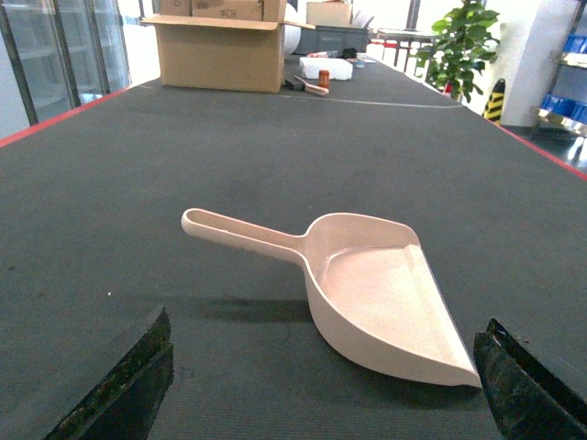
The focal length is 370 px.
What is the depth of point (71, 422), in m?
0.063
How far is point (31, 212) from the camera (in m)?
0.555
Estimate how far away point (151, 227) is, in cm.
53.2
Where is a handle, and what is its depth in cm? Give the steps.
Pixel: (206, 225)
Edge pixels: (181, 218), (297, 249)
Size in pixels = √((297 - 181)² + (249 - 218)²) = 120 px
True size ≈ 12.2 cm
Distance = focal length · true size / size in pixels = 370 · 12.2 / 120 = 37.6 cm
